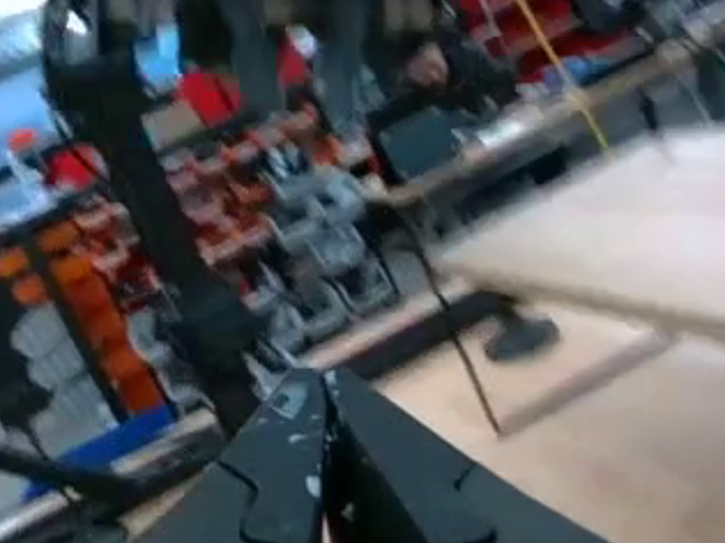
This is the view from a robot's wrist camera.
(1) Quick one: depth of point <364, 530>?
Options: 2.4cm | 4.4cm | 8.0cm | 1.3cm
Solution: 8.0cm
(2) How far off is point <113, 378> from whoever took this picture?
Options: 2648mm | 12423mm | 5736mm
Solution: 2648mm
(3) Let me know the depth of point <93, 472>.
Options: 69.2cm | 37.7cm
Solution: 69.2cm
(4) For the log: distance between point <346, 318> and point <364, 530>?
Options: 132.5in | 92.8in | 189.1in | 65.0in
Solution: 92.8in
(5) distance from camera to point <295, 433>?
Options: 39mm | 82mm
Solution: 82mm
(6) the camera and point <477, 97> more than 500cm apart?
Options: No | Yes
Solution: No
